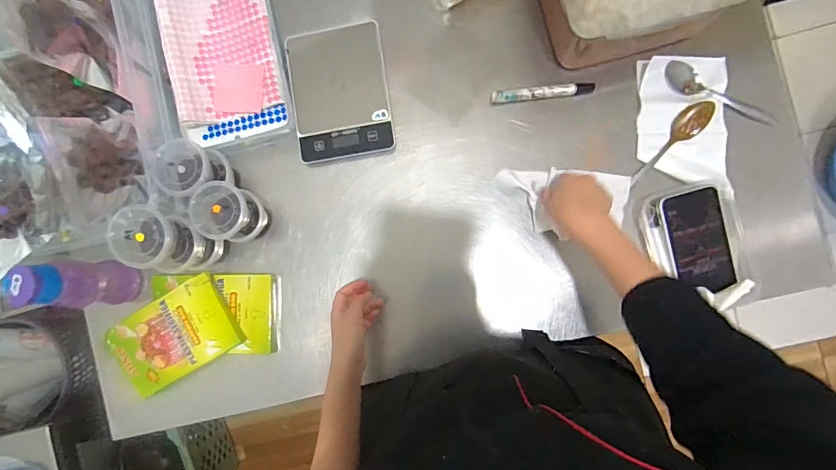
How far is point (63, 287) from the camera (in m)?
0.594
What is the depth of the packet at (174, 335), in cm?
66.9
